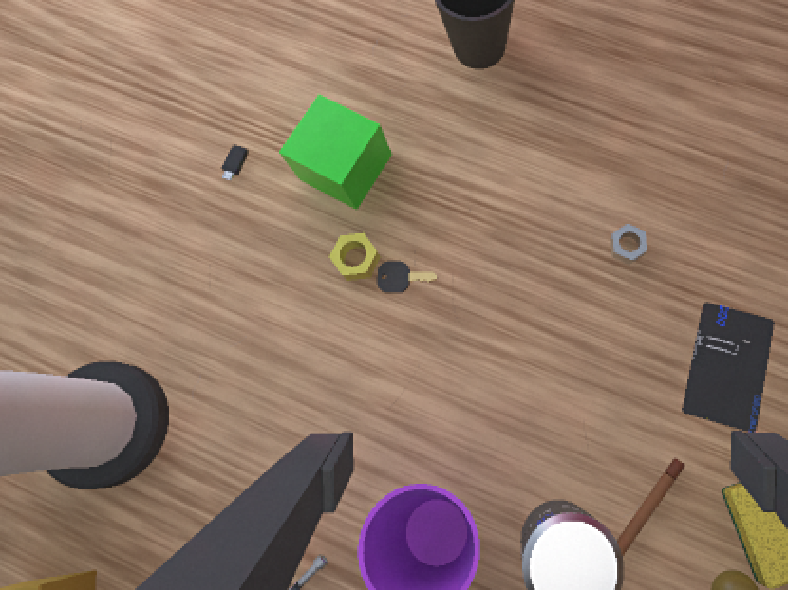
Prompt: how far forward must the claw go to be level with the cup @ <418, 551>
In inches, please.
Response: Around 12.6 in.

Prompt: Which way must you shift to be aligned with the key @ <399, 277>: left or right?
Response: Left.

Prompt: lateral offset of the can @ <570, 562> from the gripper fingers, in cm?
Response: 2.9 cm to the right.

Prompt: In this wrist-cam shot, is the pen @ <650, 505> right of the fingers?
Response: Yes.

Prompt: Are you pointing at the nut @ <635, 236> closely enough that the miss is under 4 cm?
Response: No.

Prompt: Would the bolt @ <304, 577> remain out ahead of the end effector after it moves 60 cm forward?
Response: No.

